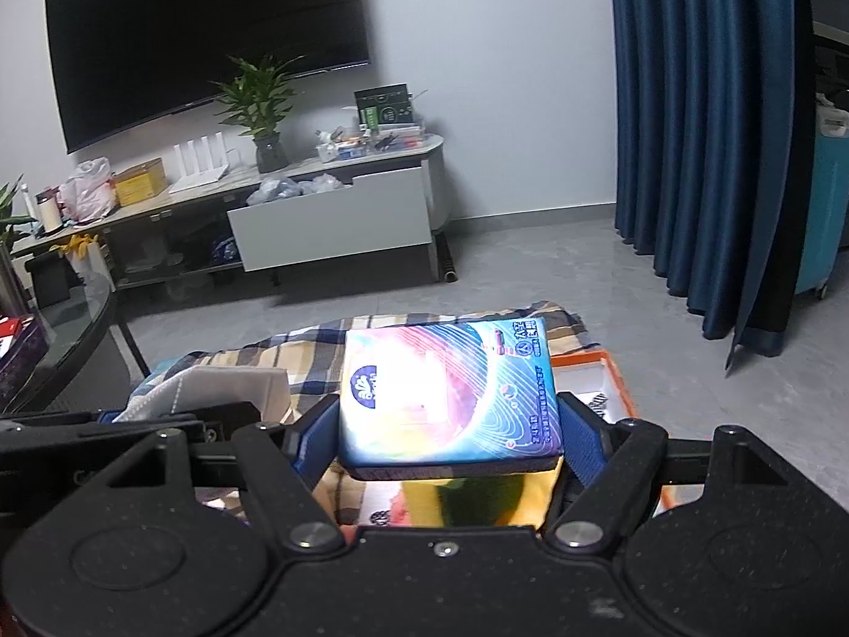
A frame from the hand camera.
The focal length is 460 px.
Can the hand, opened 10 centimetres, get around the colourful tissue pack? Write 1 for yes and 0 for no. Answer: 1
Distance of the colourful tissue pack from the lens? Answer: around 13.2 centimetres
